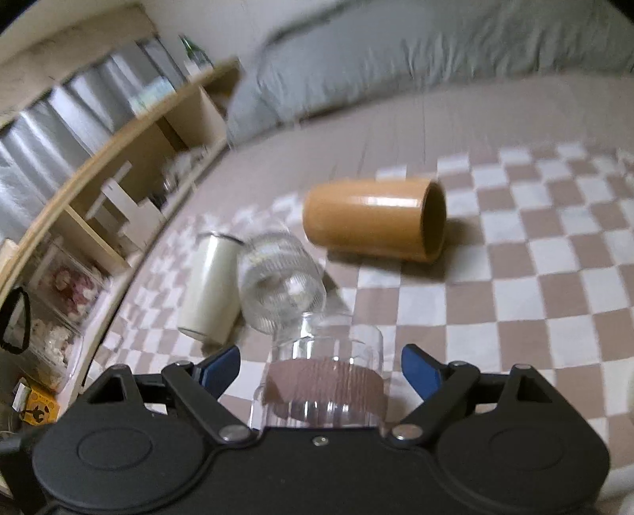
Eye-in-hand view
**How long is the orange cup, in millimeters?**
about 130 mm

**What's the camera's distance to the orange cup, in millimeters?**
about 222 mm

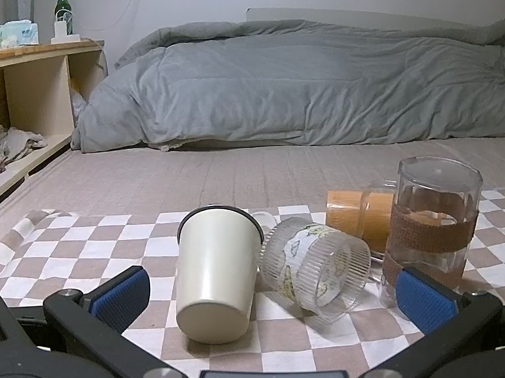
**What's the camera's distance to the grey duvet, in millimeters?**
about 1078 mm

